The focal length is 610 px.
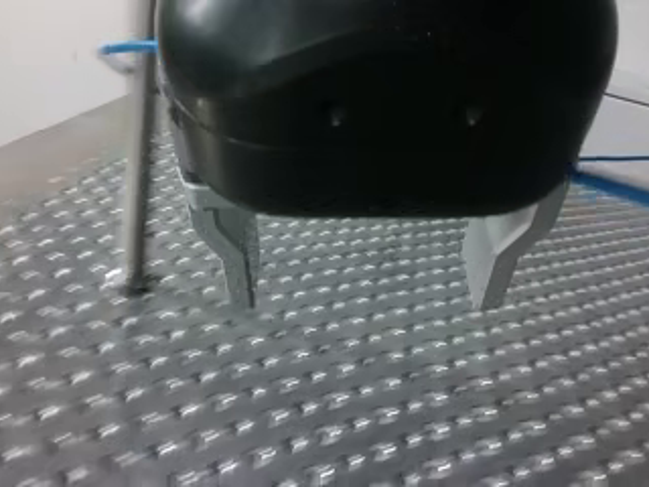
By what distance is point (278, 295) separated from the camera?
0.977ft

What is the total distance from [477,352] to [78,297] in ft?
0.596

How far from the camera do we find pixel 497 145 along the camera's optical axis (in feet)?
0.277

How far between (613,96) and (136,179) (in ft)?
3.408

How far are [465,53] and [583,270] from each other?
0.373 m

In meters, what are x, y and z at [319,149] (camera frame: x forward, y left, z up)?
(0.084, 0.001, 0.013)

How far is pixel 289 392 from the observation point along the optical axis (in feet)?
0.771

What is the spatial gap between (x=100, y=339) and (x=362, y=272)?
0.149m

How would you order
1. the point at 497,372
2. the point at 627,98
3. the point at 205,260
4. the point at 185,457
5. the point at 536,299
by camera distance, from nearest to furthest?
1. the point at 185,457
2. the point at 497,372
3. the point at 205,260
4. the point at 536,299
5. the point at 627,98

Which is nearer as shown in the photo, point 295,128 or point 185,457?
point 295,128

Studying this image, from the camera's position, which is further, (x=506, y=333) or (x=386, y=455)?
(x=506, y=333)

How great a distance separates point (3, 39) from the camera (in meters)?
1.077

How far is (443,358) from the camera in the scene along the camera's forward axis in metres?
0.280

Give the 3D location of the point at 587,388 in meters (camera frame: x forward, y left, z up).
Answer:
(0.285, -0.121, -0.067)

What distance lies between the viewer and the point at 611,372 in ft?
0.993

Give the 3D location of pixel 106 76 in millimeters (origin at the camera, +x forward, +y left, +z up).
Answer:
(1095, 384, 294)

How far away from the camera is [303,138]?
0.082 metres

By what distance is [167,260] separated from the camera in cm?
30.3

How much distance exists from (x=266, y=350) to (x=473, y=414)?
3.48 inches

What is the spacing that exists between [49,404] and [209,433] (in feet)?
0.175

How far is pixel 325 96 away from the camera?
3.07 inches

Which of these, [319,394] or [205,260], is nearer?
[319,394]

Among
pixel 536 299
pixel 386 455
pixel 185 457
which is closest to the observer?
pixel 185 457
